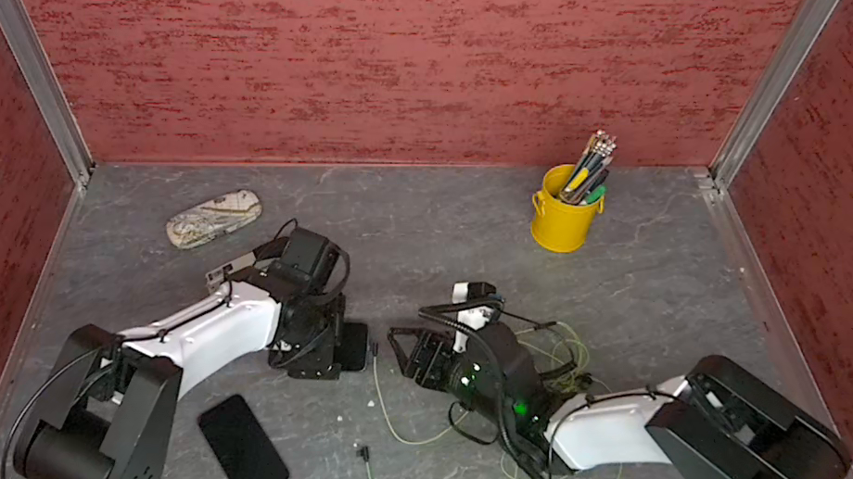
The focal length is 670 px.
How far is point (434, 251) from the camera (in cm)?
112.5
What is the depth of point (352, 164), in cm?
126.7
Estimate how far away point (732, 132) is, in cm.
120.2
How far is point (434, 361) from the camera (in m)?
0.810
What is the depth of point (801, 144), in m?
1.070
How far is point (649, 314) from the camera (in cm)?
104.8
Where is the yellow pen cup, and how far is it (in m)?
(561, 226), 1.095 m
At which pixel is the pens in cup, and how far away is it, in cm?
(587, 182), 105.0 cm
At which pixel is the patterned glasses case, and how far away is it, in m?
(225, 212), 1.131 m
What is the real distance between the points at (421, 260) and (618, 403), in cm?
53.9
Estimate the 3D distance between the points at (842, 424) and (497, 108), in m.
0.703
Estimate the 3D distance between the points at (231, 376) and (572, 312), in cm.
52.9
